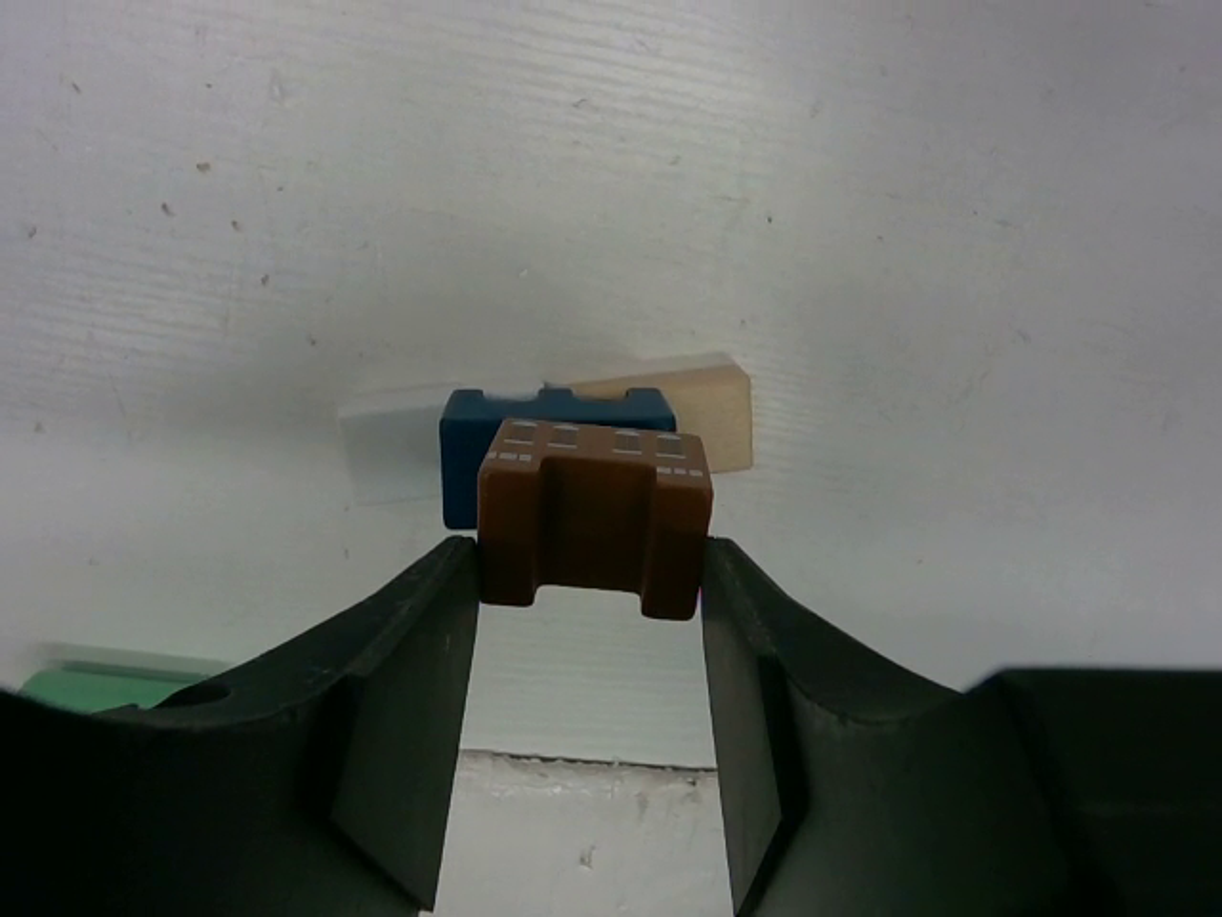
is the brown notched block at 592,507 narrow enough for a gripper opening of 10cm? True or false?
true
Given the location of the blue block at 472,415, what camera-frame translation (left/right, up/down, forward/back) would bring the brown notched block at 592,507 to it? Measure in centimetres.
left: 3.2cm, up: 2.1cm, forward: 3.6cm
